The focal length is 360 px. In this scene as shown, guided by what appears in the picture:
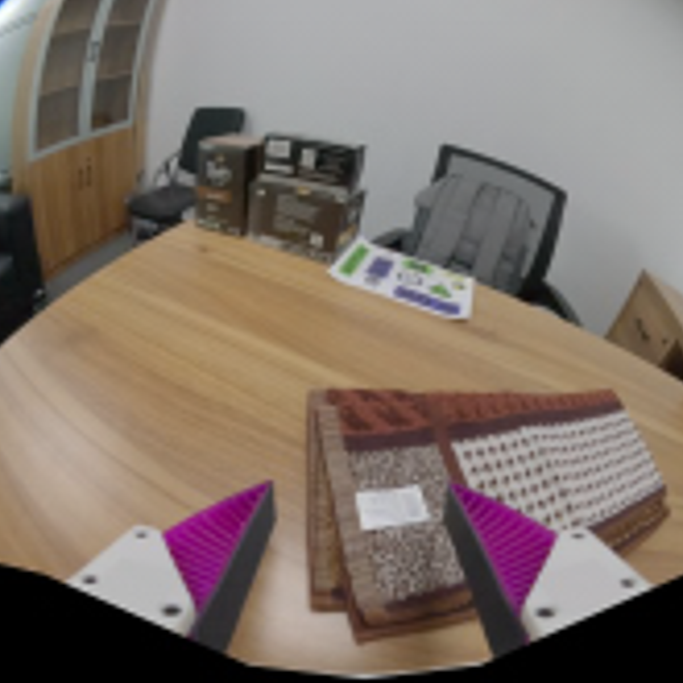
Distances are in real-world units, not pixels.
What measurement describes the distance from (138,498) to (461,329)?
0.39m

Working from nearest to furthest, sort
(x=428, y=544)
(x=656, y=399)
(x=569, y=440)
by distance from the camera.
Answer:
(x=428, y=544), (x=569, y=440), (x=656, y=399)

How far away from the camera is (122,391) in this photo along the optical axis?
0.913ft

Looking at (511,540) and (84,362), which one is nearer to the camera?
(511,540)

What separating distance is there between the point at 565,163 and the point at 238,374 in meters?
1.53

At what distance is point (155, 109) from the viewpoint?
1640 mm

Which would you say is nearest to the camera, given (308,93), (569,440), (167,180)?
(569,440)

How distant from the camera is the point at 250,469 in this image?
0.822 feet

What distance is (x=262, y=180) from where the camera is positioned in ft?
1.49

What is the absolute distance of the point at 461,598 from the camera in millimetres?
180

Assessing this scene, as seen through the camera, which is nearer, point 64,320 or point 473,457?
point 473,457

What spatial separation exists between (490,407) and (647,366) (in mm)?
411

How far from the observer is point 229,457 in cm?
25.5

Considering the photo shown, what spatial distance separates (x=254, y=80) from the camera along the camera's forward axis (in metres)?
1.40

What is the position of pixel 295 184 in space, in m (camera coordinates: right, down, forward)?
(-0.062, -0.207, 0.444)

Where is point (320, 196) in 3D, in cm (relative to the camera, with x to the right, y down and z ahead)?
(-2.9, -18.7, 44.3)

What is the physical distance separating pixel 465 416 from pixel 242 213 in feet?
1.34

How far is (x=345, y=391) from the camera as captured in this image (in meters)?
0.30

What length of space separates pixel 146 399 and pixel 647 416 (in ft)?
1.97

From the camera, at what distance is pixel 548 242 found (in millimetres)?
904

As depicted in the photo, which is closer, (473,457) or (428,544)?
(428,544)

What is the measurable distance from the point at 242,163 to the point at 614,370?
61.5 centimetres

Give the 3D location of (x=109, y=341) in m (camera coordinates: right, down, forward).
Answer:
(-0.241, -0.002, 0.319)
